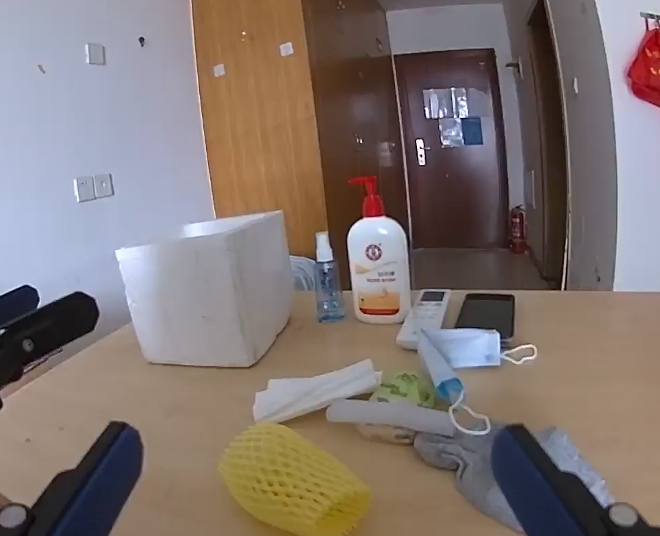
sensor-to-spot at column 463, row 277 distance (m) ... 3.3
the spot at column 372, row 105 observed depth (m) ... 2.9
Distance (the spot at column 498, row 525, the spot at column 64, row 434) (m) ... 0.4
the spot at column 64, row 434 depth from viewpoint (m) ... 0.4
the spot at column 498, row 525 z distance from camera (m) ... 0.2
